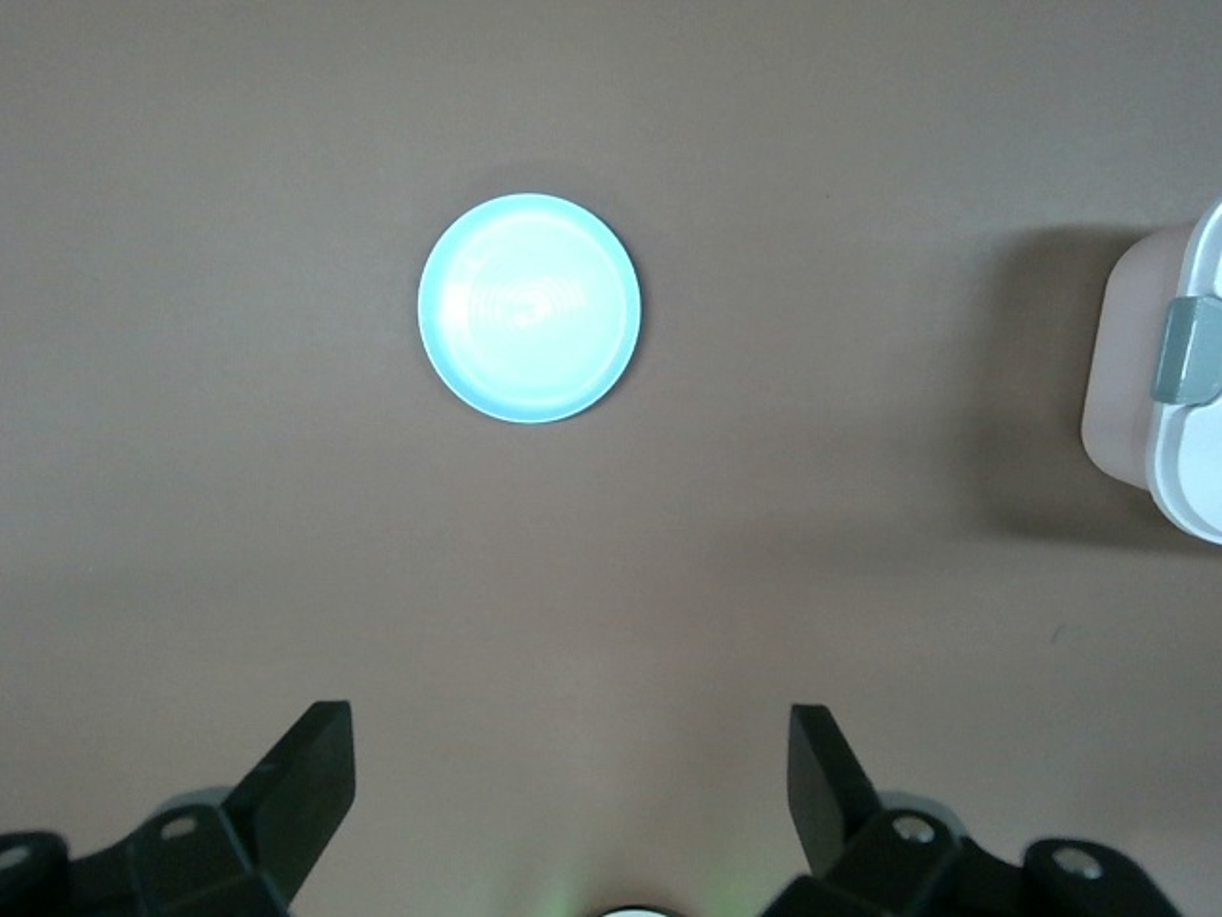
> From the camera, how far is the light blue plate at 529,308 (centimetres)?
It's about 61.9cm away.
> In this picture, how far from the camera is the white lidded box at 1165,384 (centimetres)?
45.5cm, roughly.
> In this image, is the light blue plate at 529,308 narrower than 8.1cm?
No
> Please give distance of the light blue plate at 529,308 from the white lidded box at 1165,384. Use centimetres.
Roughly 45.2cm in a straight line.
